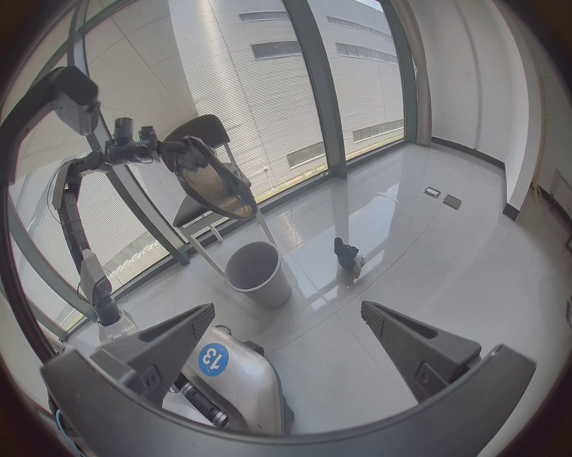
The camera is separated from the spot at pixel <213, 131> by 720 millimetres.
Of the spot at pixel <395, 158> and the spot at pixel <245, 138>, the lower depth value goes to the spot at pixel <245, 138>.
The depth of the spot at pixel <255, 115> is 908 millimetres.
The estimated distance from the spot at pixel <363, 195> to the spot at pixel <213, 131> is 1077 millimetres.
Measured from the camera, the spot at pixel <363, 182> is 1190 millimetres away.
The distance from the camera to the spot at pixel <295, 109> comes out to 987 millimetres.
